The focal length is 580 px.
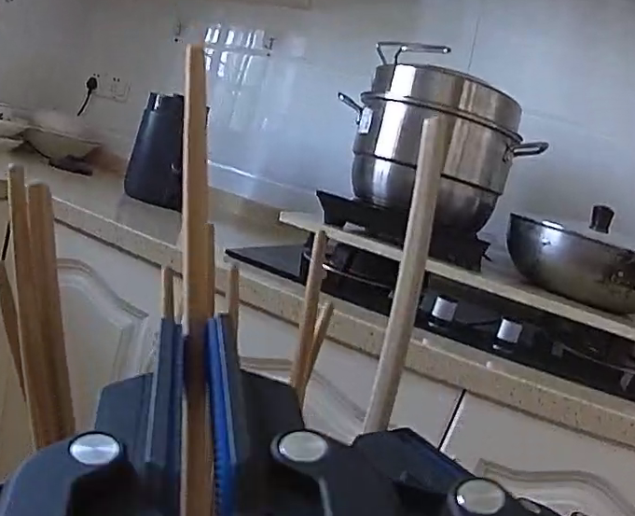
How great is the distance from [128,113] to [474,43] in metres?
0.976

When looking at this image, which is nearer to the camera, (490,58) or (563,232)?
(563,232)

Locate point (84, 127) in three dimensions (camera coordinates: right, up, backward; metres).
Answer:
(-0.651, 0.365, -1.491)

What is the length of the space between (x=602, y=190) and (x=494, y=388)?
2.182 ft

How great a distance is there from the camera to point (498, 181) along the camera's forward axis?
935 mm

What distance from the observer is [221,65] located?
1.439m

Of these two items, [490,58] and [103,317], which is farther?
[490,58]

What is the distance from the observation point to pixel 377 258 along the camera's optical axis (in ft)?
3.059

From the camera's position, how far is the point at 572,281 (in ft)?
2.591

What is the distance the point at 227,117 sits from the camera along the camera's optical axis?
1.446 m

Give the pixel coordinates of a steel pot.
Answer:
(441, 146)

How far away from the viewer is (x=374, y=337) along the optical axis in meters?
0.711

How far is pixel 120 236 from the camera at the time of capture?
0.848m

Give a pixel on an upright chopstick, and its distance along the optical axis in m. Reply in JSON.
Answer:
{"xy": [196, 163], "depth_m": 0.148}

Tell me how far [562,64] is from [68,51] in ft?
4.553

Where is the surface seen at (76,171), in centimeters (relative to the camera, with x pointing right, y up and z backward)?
(-58.2, 20.7, -129.8)

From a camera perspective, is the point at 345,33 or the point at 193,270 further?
the point at 345,33

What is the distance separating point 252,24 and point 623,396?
1.209 metres

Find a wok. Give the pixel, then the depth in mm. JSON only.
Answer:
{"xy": [595, 267], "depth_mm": 760}

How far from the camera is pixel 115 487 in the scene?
7.5 centimetres
